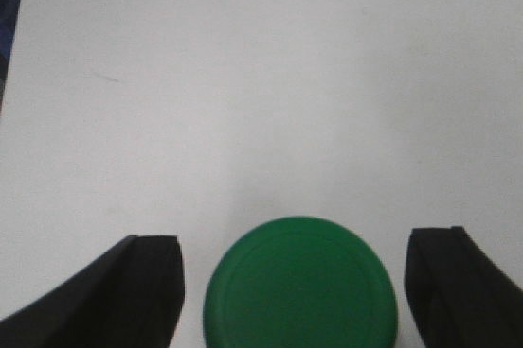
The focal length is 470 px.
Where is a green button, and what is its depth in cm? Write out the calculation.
Pixel: (298, 304)
Edges: (205, 303), (396, 303)
Apparent span = 396 - 205 = 191 px
Real span ≈ 4.2 cm
Depth = focal length × real span / apparent span = 470 × 4.2 / 191 = 10.3 cm
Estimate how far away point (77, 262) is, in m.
0.18
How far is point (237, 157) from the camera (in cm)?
20.1
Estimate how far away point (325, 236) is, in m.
0.11
